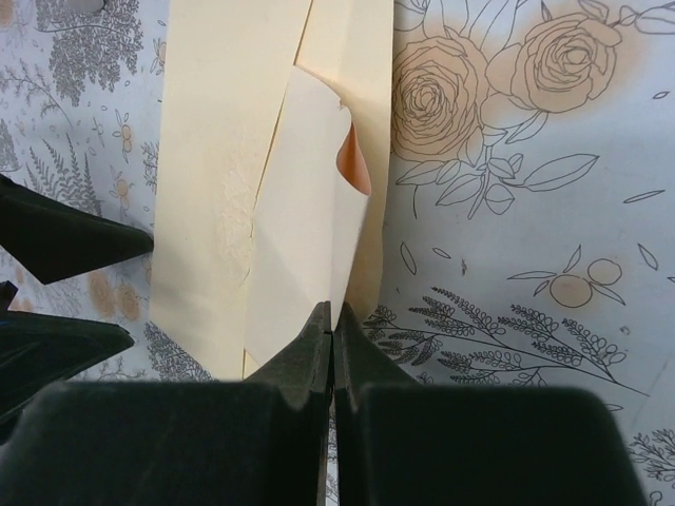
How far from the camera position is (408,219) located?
155 millimetres

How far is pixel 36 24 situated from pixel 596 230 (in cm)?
37.1

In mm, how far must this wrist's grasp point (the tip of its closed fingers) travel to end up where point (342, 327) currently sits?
32

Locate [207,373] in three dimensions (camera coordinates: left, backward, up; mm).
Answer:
(80, -254, -71)

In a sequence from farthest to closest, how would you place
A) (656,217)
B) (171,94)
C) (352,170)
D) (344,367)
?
(171,94), (352,170), (656,217), (344,367)

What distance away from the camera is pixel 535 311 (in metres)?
0.135

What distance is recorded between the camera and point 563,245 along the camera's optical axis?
0.126 m

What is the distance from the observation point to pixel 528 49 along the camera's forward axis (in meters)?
0.121

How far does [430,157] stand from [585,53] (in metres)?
0.052

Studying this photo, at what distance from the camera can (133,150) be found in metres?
0.251

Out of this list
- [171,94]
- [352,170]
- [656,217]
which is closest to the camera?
[656,217]

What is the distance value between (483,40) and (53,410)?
14.1cm

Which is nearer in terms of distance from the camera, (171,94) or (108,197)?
(171,94)

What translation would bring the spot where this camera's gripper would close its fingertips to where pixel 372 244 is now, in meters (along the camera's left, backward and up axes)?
(-0.014, -0.006, 0.024)

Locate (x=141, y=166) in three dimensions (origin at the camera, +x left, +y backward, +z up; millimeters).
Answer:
(119, -249, 55)

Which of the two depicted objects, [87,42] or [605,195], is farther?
[87,42]

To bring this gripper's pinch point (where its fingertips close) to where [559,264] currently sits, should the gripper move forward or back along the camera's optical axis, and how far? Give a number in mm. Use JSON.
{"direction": "back", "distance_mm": 21}

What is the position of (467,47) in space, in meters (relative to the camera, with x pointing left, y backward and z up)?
(-0.041, -0.130, 0.066)

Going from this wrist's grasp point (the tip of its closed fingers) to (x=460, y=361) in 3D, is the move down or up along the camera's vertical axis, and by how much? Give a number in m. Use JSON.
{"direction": "down", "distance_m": 0.019}

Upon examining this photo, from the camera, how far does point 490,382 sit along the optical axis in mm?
148

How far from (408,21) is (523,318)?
107 millimetres

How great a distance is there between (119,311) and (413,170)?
0.256 m

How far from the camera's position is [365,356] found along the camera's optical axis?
0.095m

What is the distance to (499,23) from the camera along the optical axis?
0.406 feet

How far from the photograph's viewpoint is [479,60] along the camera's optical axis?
129 mm

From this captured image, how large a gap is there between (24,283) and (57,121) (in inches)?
7.92

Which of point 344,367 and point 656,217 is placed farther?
point 656,217
